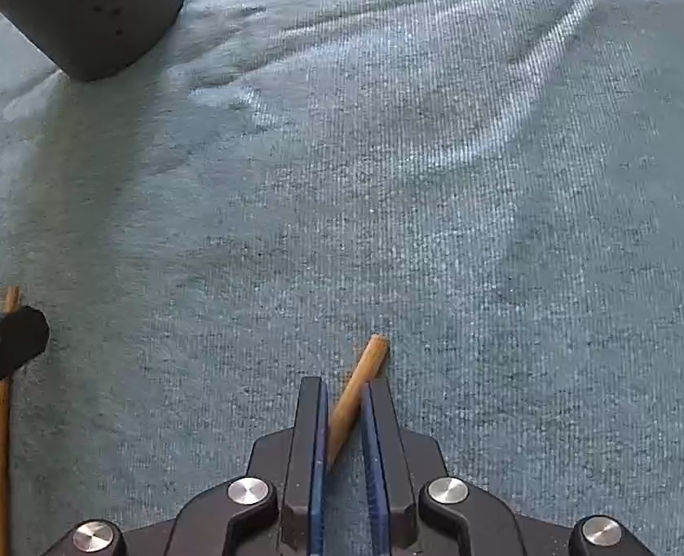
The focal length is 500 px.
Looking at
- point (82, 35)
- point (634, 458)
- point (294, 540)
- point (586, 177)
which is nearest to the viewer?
point (294, 540)

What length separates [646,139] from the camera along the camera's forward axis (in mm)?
126

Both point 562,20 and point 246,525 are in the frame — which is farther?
point 562,20

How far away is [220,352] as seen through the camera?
0.476 feet

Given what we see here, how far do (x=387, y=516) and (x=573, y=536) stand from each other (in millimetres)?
32

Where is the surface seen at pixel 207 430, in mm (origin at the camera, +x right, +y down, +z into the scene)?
(-39, 45, 139)

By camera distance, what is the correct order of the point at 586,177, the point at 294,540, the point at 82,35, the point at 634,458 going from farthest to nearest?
the point at 82,35 → the point at 586,177 → the point at 634,458 → the point at 294,540

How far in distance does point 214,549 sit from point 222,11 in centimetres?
20.3

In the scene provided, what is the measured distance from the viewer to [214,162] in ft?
0.544

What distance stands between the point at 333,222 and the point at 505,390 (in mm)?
68

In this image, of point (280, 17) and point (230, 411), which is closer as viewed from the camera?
point (230, 411)

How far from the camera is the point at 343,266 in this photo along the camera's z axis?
0.142 m

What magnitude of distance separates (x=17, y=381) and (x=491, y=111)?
199 millimetres

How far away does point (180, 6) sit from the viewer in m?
0.200

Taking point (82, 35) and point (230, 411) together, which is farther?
point (82, 35)

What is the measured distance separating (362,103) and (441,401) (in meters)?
0.095

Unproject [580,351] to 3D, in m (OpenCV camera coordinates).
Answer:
(0.061, 0.019, 0.117)

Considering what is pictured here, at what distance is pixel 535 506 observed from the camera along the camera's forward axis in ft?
0.360

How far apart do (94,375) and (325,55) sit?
0.455 ft

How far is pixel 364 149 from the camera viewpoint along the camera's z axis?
0.151 meters

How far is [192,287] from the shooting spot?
0.505ft

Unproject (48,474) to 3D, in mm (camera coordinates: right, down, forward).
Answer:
(-107, 72, 150)

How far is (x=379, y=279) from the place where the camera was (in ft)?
0.453
